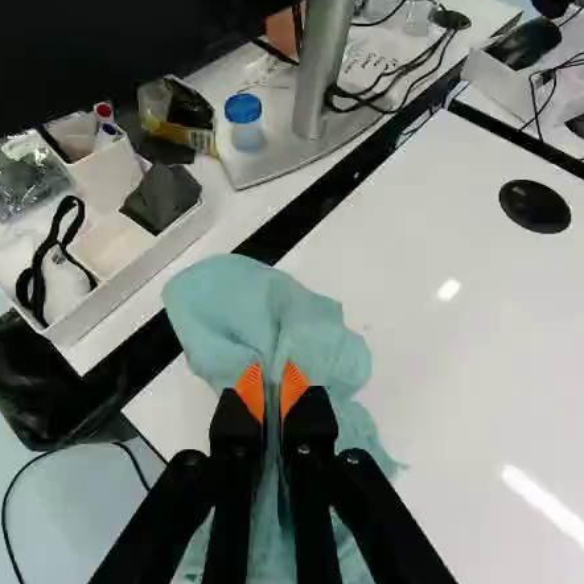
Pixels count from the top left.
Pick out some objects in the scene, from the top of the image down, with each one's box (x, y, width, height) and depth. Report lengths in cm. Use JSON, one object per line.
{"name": "black computer mouse", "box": [429, 8, 43, 24], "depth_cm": 65.1}
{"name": "black computer mouse", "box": [485, 17, 77, 53], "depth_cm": 45.0}
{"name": "blue-capped plastic bottle", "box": [225, 92, 42, 60], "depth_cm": 47.2}
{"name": "white box", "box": [66, 128, 78, 86], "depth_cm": 40.2}
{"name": "black computer mouse", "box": [499, 180, 72, 54], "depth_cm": 39.0}
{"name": "black strap", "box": [16, 196, 82, 132], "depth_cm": 38.9}

